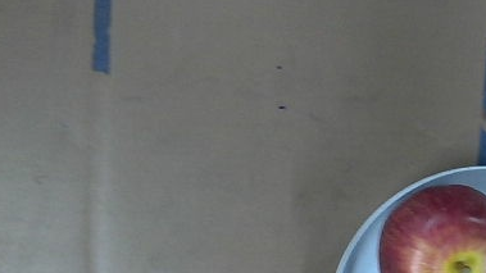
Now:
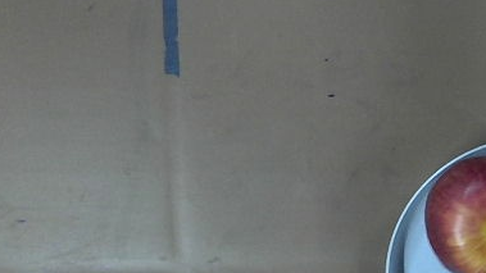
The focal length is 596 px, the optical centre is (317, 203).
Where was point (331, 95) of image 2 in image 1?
[282, 107]
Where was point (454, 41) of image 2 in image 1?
[417, 58]
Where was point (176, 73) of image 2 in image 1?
[105, 70]
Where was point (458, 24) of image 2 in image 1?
[422, 41]
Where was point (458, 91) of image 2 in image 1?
[418, 113]
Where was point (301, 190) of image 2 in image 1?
[241, 210]
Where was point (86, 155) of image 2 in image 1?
out of view
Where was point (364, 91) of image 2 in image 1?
[317, 105]
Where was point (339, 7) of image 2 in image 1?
[294, 10]
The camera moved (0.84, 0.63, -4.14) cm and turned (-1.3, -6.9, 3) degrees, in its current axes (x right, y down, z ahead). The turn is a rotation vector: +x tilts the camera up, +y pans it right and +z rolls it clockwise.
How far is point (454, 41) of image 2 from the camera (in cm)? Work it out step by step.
Match in image 1: (417, 58)
Lens distortion: small
Without the rotation = (417, 58) rotated by (1.3, 6.9, -3) degrees = (485, 32)
Shift in x = 485 - 454 = 31 px
Pixels from centre = 485 - 317 = 168 px
Depth = (focal length * move right - pixels from centre * move ahead) / shift = (596 * 0.84 - 168 * (-4.14)) / 31 = (500.64 - (-695.52)) / 31 = 1196.16 / 31 = 38.6 cm
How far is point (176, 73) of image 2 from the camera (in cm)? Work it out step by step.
Match in image 1: (105, 70)
Lens distortion: small
Without the rotation = (105, 70) rotated by (1.3, 6.9, -3) degrees = (175, 70)
Shift in y = 70 - 73 = -3 px, too small to triangulate
Estimated depth ~ 40.1 cm
